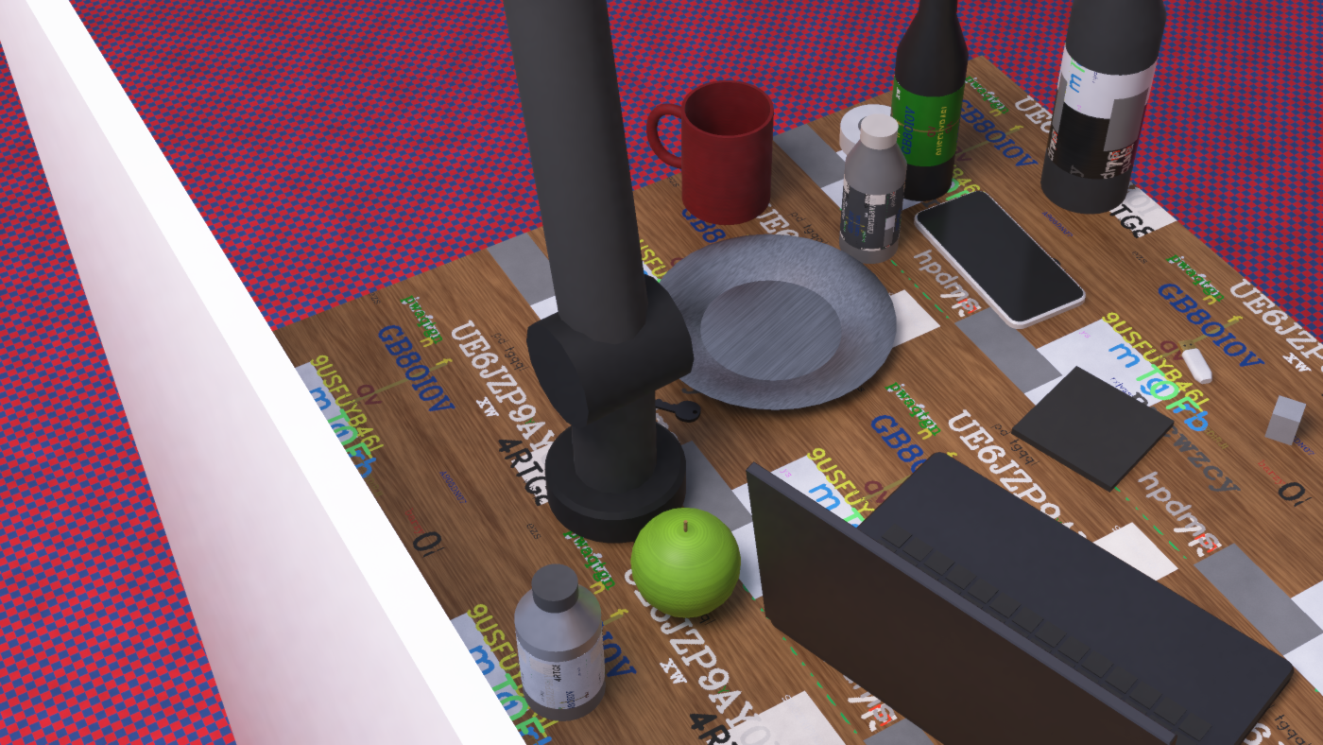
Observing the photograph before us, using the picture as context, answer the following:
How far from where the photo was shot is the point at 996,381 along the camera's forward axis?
4.773ft

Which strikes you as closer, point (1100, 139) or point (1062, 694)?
point (1062, 694)

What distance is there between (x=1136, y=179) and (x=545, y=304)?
5.586 ft

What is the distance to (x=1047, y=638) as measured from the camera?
4.158 ft

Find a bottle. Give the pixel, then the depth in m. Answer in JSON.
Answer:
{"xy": [873, 192], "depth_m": 1.494}

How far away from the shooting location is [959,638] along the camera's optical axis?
1.093 meters

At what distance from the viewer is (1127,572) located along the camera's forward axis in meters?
1.307

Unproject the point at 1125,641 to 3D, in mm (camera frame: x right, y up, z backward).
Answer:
(323, -187, -1266)

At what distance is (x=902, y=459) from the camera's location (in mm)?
1399

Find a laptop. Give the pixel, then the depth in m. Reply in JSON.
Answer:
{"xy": [1022, 586], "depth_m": 1.300}

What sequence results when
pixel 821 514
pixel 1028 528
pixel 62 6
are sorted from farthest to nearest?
pixel 1028 528 → pixel 821 514 → pixel 62 6

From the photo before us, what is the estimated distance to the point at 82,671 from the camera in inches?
91.63

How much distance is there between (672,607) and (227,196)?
1.897 metres

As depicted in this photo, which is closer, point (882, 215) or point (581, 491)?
point (581, 491)

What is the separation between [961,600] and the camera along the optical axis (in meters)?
1.068

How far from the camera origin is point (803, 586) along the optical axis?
120.4cm

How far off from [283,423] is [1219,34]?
9.101 ft

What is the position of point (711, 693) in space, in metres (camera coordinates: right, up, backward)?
(0.034, -0.221, -1.255)

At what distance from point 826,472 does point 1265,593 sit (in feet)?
1.081
